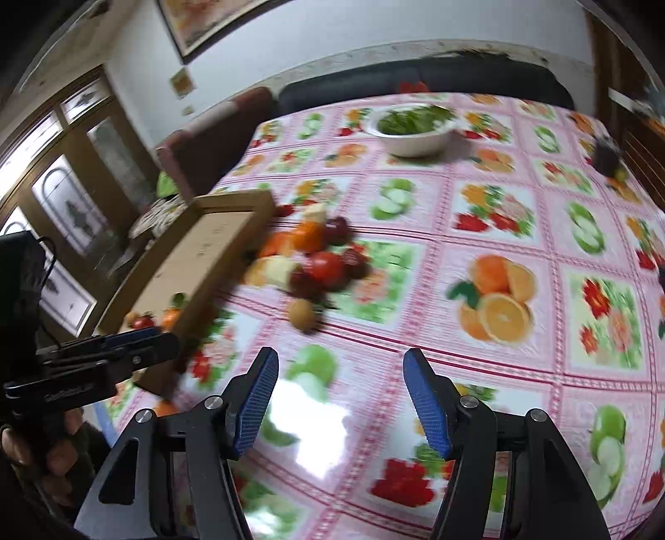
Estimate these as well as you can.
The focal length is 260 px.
Q1. checking depth order, pixel x=382, y=333 or pixel x=239, y=323 nearer the camera? Answer in a sentence.
A1. Between pixel x=239, y=323 and pixel x=382, y=333, the nearer to the camera turns out to be pixel x=382, y=333.

Q2. Pixel x=476, y=223: how much farther than pixel x=549, y=320? Answer in a sentence.
A2. Subtracting the depth of pixel x=549, y=320 from that of pixel x=476, y=223 gives 8.5 cm.

Q3. How far is pixel x=408, y=288 from me, looking through this camera? Answer in a sentence.
A3. Pixel x=408, y=288 is at a depth of 21.7 cm.

Q4. closer one? pixel x=337, y=233 / pixel x=259, y=491
Answer in a sentence.
A4. In the depth comparison of pixel x=337, y=233 and pixel x=259, y=491, the closer one is pixel x=259, y=491.

Q5. What's the spatial distance between pixel x=476, y=223 and pixel x=408, y=288? Answer in a sentence.
A5. Measured in 3D, the distance from pixel x=476, y=223 to pixel x=408, y=288 is 11.2 cm.

